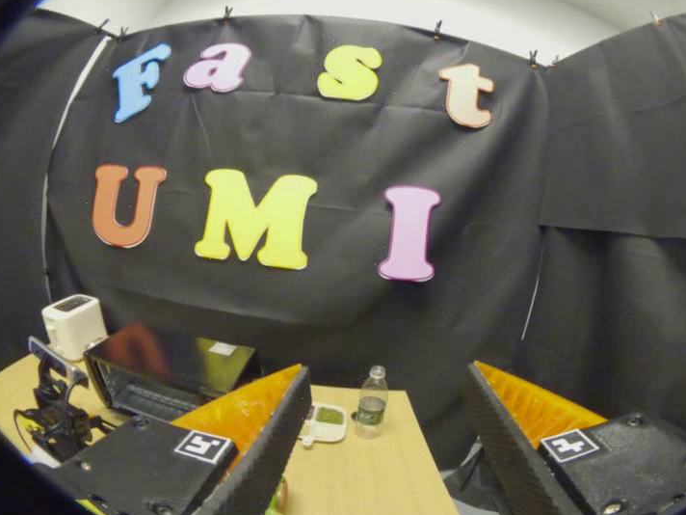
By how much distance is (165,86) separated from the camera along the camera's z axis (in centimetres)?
80.2

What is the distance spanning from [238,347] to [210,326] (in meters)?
0.317

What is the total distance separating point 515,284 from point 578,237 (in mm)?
279

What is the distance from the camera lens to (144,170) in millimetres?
862

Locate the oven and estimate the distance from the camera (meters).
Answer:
(171,372), 0.500 meters

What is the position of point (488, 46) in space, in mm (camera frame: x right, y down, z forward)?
(531, -927, 826)

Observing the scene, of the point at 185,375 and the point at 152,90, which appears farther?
the point at 152,90

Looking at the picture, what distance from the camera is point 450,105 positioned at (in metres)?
0.854

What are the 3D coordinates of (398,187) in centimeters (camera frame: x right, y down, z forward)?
(16.2, -23.5, 88.6)

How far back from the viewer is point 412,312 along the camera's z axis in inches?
36.35

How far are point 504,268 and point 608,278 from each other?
0.364 meters

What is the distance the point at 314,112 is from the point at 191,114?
1.398 ft

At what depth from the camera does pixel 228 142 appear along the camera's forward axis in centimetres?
86.6

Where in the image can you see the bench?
(358, 502)

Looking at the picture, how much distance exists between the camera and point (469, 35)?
0.830m

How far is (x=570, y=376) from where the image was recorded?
25.09 inches

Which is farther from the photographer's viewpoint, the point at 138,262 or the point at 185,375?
the point at 138,262

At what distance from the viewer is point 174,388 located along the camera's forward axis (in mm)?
452
